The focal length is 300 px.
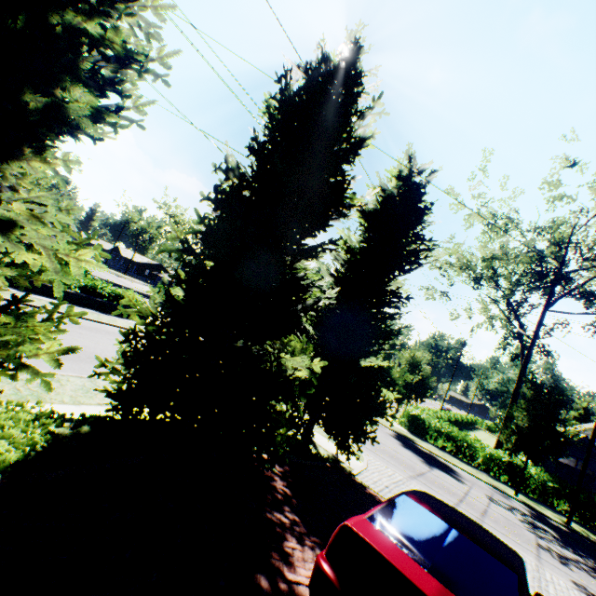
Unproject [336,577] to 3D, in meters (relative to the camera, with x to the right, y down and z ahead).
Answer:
(0.37, 2.70, 2.87)

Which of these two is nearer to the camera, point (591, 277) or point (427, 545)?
point (427, 545)

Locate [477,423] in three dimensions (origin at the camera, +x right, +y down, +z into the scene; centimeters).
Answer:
(4064, 2840, 6756)

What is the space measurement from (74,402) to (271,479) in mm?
5516

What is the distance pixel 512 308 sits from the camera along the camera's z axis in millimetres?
26859

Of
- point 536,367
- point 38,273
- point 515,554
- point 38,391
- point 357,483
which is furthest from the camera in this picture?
point 536,367

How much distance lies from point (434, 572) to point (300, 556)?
219 centimetres

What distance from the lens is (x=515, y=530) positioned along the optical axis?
40.2 feet

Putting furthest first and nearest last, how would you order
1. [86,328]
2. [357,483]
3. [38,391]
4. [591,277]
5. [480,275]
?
[480,275] > [591,277] > [86,328] > [357,483] > [38,391]

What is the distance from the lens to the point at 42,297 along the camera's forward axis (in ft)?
57.0

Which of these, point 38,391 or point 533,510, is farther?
point 533,510

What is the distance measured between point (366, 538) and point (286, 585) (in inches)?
56.9

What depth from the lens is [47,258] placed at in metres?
3.64

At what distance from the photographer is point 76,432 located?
439 centimetres

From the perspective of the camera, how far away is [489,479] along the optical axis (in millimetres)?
19188

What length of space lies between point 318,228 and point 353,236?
4904 mm

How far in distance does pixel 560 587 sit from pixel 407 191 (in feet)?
43.3

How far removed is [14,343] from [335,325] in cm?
789

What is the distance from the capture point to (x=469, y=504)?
13070 millimetres

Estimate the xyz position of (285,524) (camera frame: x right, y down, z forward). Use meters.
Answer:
(-0.21, 3.75, 4.93)

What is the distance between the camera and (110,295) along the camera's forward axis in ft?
69.9

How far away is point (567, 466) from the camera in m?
25.0

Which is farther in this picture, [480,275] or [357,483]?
[480,275]
